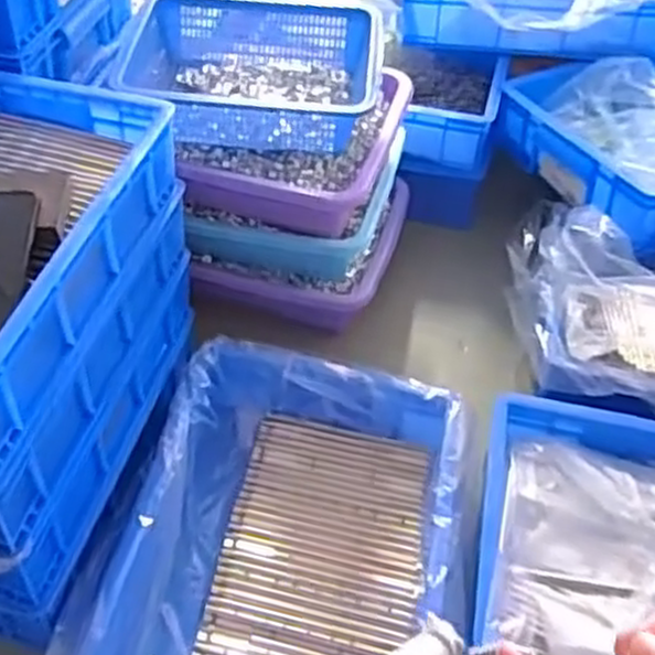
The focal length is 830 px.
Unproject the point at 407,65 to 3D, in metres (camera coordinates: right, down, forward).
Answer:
(0.129, -0.425, 1.314)

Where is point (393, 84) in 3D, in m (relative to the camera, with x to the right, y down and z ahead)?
(0.086, -0.322, 1.074)

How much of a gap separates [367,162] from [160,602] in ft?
1.758

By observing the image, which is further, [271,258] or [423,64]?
[423,64]

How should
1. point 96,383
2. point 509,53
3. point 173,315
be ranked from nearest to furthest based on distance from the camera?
point 96,383, point 173,315, point 509,53

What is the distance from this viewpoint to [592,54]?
1238 mm

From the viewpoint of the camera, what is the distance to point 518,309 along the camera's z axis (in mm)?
1119

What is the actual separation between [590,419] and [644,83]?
51.1cm

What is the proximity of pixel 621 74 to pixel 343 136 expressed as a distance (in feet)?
1.588

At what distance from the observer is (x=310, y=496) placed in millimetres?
990

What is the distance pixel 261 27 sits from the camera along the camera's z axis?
134.5cm

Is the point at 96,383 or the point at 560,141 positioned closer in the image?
the point at 96,383

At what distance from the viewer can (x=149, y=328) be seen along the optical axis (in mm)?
903

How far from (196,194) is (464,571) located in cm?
51.3

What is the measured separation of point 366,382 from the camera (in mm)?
987

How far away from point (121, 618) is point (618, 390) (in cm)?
58.5

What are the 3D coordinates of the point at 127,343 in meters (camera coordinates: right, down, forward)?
(-0.208, 0.015, 0.852)

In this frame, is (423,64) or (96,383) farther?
(423,64)

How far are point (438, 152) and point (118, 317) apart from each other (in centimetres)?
58.5

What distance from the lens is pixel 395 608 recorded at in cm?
89.4

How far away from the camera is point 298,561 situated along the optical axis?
933 mm

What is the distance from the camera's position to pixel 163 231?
0.876 metres

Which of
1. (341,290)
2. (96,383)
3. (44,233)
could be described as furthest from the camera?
(341,290)
